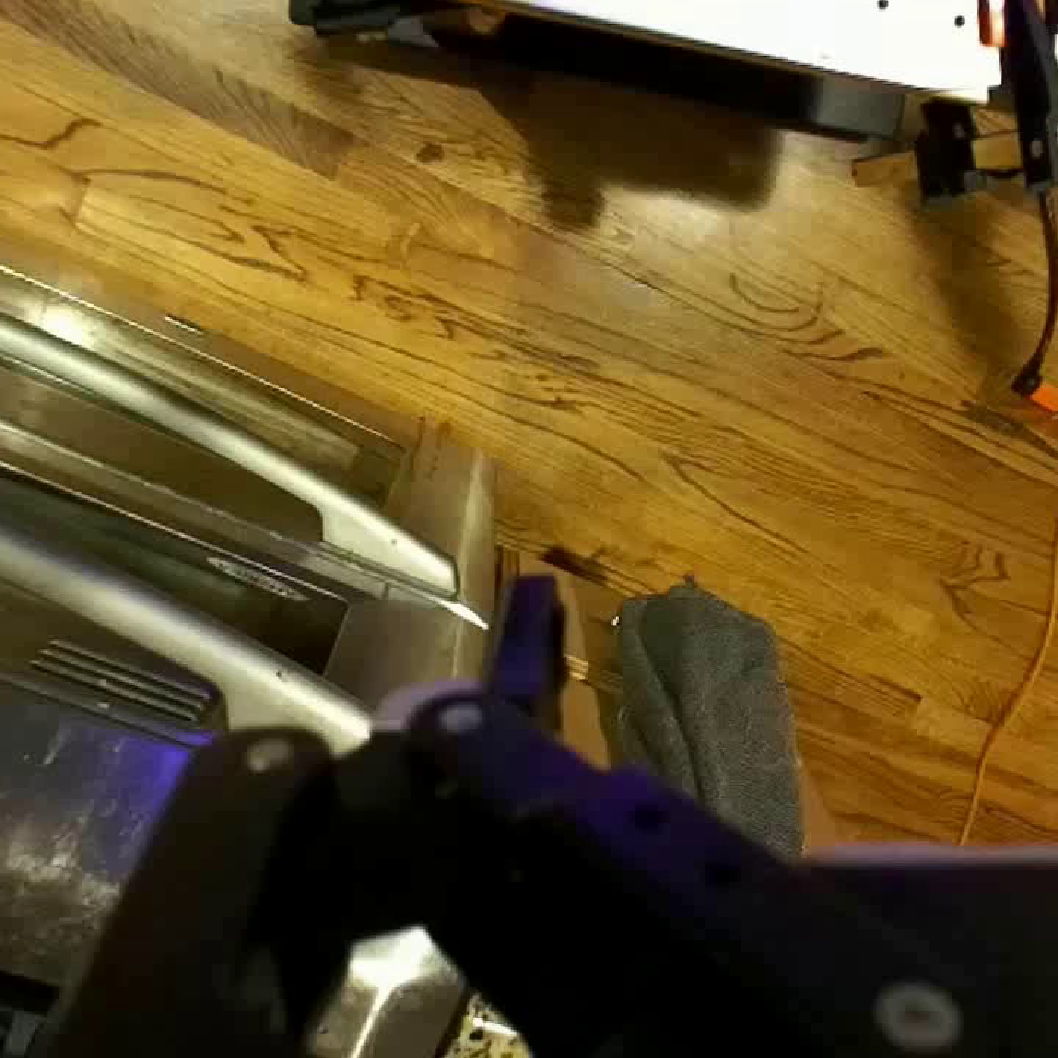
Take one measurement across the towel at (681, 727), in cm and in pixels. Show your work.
Physical span ≈ 16.4 cm
Opposite edges: (606, 738), (790, 712)
Apparent span = √((790 − 606)² + (738 − 712)²) = 186 px
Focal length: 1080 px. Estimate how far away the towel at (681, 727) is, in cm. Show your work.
Distance from the camera = focal length × physical span ÷ apparent span = 1080 × 16.4 ÷ 186 = 95.2 cm
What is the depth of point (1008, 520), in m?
1.519
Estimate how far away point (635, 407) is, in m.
1.410
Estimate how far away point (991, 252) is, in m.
1.400
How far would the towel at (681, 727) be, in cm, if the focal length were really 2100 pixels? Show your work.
Distance from the camera = focal length × physical span ÷ apparent span = 2100 × 16.4 ÷ 186 = 185.2 cm
